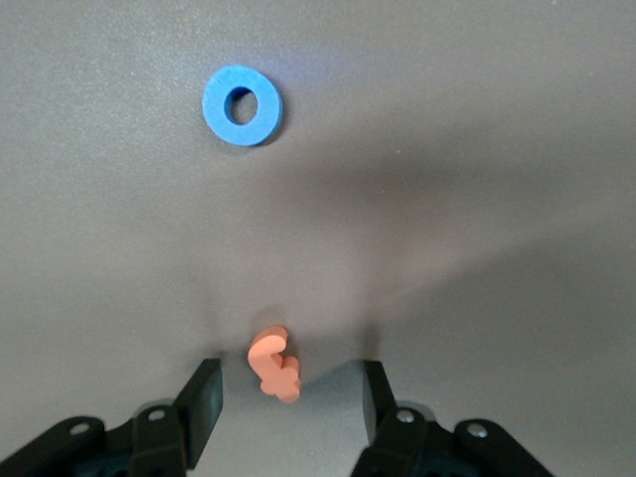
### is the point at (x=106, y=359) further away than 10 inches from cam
no

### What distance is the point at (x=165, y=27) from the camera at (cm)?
Close to 12.4 centimeters.

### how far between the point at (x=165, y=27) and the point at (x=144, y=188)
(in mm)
About 55 millimeters.

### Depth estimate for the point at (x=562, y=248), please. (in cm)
14.2 centimeters.

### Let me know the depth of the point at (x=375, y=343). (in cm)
I'd say 15.5 centimeters.

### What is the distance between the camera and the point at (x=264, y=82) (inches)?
The depth is 4.8 inches.

